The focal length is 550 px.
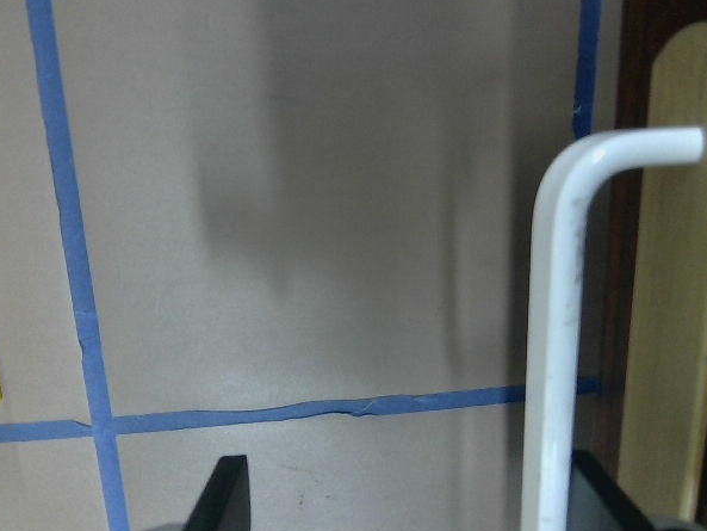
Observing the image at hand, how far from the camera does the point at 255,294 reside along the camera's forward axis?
10.59 inches

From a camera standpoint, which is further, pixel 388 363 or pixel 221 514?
pixel 388 363

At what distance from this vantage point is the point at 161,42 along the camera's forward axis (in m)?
0.24

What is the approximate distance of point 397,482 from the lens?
0.995 feet

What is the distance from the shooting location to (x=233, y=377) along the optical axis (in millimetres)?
277

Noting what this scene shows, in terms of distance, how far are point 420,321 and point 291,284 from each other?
0.07 meters

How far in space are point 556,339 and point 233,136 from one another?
0.571 feet

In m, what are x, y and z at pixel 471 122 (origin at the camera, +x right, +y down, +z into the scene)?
(0.056, -0.068, 0.262)

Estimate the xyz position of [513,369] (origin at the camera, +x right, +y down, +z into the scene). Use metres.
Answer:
(0.086, 0.056, 0.296)

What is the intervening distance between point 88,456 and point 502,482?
0.22 meters

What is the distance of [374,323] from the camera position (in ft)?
0.92

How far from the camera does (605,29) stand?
25.9 centimetres

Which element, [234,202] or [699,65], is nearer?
[699,65]

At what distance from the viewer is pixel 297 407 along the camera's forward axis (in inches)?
11.24

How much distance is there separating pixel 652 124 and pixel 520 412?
194mm

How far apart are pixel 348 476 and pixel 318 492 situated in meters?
0.02

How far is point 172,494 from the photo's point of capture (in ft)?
0.95

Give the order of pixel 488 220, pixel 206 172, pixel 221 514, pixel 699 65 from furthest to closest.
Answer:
pixel 488 220 > pixel 206 172 > pixel 699 65 > pixel 221 514

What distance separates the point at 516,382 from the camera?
298 mm

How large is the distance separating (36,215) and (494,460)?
10.37 inches

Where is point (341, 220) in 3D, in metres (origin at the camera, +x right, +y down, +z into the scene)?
(-0.006, -0.022, 0.265)

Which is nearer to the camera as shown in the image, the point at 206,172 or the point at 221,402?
the point at 206,172

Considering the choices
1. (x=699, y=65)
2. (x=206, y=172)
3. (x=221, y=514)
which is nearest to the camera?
(x=221, y=514)
